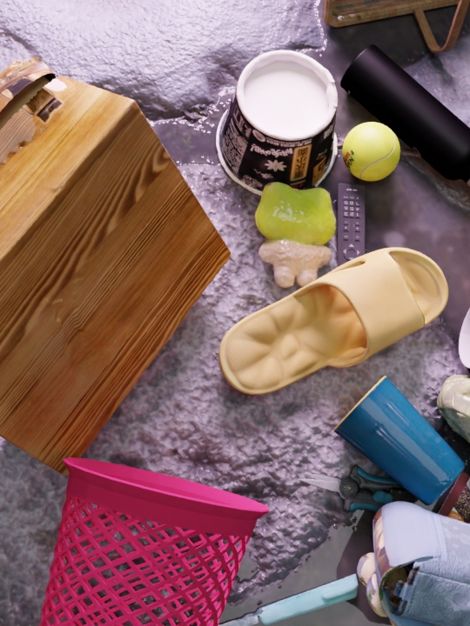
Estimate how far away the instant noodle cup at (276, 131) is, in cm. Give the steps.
Endpoints: (259, 54), (259, 194)
True size ~ 15.1 cm
Size in pixels = 194 - 54 = 140 px
Focal length ~ 800 px
Depth = focal length * true size / size in pixels = 800 * 15.1 / 140 = 86.3 cm
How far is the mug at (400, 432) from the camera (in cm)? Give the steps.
Endpoints: (357, 401), (451, 486)
True size ~ 12.8 cm
Size in pixels = sqrt((451 - 357)**2 + (486 - 401)**2) = 127 px
Depth = focal length * true size / size in pixels = 800 * 12.8 / 127 = 80.6 cm
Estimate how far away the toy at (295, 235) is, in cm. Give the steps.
Endpoints: (283, 183), (283, 288)
True size ~ 11.4 cm
Size in pixels = 288 - 183 = 105 px
Depth = focal length * true size / size in pixels = 800 * 11.4 / 105 = 86.9 cm
